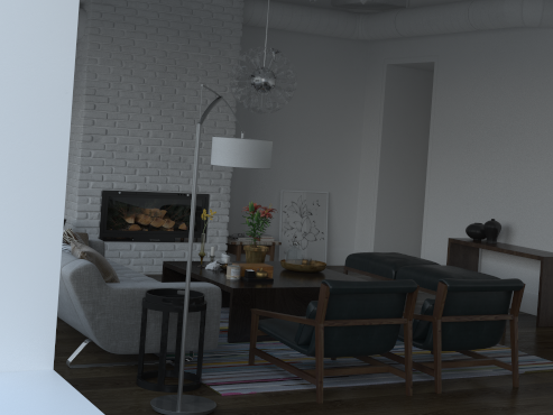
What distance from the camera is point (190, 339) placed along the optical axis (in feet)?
20.5

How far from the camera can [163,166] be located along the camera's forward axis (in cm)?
1025

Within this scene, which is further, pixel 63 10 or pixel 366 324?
pixel 366 324

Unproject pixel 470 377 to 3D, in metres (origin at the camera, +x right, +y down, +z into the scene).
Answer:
(1.29, 1.12, 6.62)

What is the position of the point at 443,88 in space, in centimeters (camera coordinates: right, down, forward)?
(181, -129, 1064)

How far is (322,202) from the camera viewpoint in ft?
38.8

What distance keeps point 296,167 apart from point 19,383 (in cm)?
830

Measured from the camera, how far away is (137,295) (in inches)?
238

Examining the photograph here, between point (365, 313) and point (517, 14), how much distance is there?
429 centimetres

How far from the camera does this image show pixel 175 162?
33.9 ft

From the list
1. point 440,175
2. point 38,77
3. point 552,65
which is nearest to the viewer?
point 38,77

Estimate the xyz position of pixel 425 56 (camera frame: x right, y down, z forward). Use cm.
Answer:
(166, -168, 1095)

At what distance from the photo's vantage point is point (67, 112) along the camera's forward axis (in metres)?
3.64

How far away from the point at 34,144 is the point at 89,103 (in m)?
6.34

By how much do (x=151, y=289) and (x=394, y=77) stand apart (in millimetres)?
6414

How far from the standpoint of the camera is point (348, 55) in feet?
38.8

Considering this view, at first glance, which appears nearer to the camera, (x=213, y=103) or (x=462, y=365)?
(x=213, y=103)

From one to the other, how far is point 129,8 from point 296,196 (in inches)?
121

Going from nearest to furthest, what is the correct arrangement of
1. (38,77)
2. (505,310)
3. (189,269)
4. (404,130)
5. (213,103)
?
(38,77)
(189,269)
(213,103)
(505,310)
(404,130)

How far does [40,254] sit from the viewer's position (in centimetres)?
365

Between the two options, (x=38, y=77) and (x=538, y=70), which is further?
(x=538, y=70)

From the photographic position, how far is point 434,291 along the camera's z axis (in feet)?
27.0

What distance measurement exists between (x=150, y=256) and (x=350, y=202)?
286 centimetres
